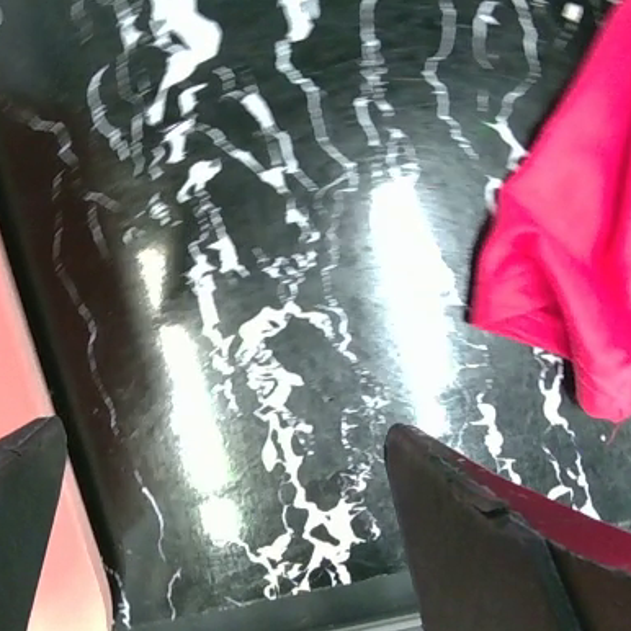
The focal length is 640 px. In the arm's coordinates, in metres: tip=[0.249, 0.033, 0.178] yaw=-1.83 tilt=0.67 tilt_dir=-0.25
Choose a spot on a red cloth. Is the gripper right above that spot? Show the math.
Red cloth: at (617, 255)
Where the gripper would land: (229, 326)
Error right in the picture ≈ 0.177 m
Error up in the picture ≈ 0.038 m
Picture right, in the arm's axes = (cos(yaw), sin(yaw)) = (cos(-1.83), sin(-1.83)) = (-0.256, -0.967)
Picture up, in the arm's axes = (-sin(yaw), cos(yaw)) = (0.967, -0.256)
Move = error right · picture right + error up · picture up = 0.177 · (-0.256, -0.967) + 0.038 · (0.967, -0.256) = (-0.009, -0.181) m
New position = tip + move = (0.249, 0.033) + (-0.009, -0.181) = (0.240, -0.148) m
Distance to move = √((-0.009)² + (-0.181)²) = 0.181 m
Lined up (within 0.02 m)? 0.181 ≥ 0.02, so no
